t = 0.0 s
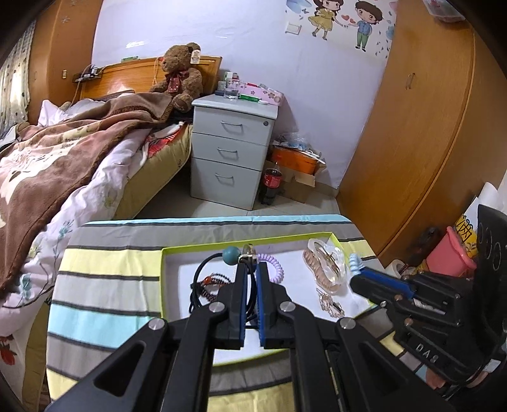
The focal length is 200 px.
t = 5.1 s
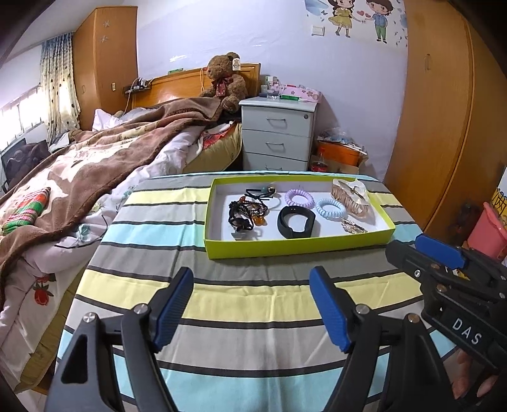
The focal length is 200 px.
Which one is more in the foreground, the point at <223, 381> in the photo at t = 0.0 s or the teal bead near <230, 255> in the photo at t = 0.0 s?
teal bead near <230, 255> in the photo at t = 0.0 s
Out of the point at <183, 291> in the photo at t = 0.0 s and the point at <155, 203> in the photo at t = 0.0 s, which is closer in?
point at <183, 291> in the photo at t = 0.0 s
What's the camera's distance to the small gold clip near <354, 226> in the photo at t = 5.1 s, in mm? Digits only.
281
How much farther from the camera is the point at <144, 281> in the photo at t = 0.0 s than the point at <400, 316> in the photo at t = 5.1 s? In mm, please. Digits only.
61
